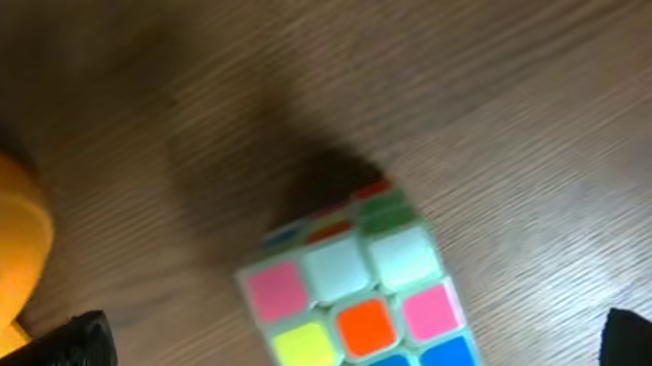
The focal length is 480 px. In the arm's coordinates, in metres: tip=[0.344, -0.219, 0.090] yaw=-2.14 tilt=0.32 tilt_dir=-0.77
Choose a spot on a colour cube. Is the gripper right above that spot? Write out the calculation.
Colour cube: pixel (351, 297)
Spot straight below the gripper: (336, 272)
Gap right in the picture ≈ 0.004 m
Gap up in the picture ≈ -0.007 m
Picture right, in the arm's axes = (cos(yaw), sin(yaw)) = (cos(-2.14), sin(-2.14)) = (-0.539, -0.842)
Picture up, in the arm's axes = (-sin(yaw), cos(yaw)) = (0.842, -0.539)
Move = gap right × picture right + gap up × picture up = 0.004 × (-0.539, -0.842) + (-0.007) × (0.842, -0.539) = (-0.008, 0.000) m
Target = tip + move = (0.344, -0.219) + (-0.008, 0.000) = (0.336, -0.219) m
Length of the move = √((-0.008)² + 0.000²) = 0.008 m
Lined up (within 0.02 m)? 0.008 < 0.02, so yes
